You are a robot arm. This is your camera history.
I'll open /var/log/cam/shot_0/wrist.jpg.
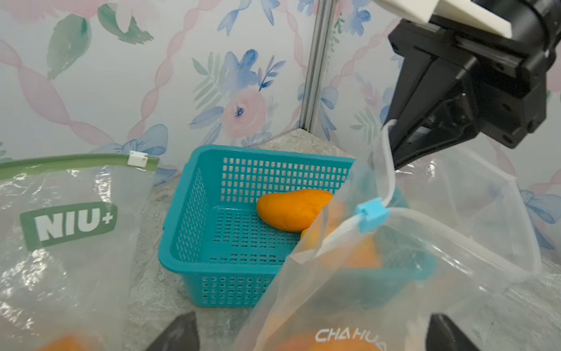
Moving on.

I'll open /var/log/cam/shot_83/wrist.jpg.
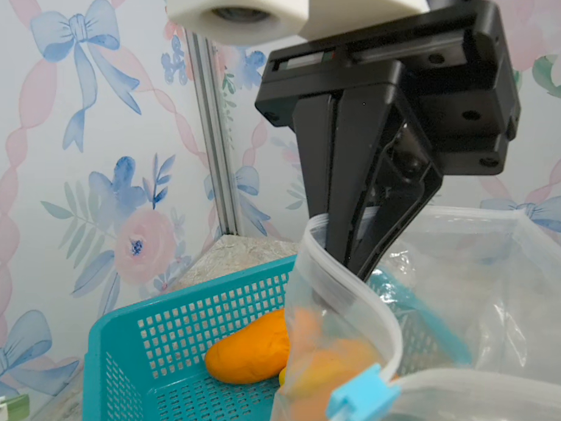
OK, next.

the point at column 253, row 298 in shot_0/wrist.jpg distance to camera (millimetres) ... 455
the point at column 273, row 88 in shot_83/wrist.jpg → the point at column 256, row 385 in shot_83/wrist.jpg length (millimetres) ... 413
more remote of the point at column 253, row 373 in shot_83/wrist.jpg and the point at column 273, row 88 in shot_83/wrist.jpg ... point at column 253, row 373 in shot_83/wrist.jpg
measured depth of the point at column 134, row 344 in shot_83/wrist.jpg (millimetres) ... 500
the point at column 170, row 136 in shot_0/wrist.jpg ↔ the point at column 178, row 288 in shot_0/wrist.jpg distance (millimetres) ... 288
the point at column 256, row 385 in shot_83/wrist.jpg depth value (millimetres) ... 504
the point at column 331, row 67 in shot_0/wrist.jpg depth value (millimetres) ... 873
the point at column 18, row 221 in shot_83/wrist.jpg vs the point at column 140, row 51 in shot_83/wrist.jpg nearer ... point at column 18, row 221 in shot_83/wrist.jpg
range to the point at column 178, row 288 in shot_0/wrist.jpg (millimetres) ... 492
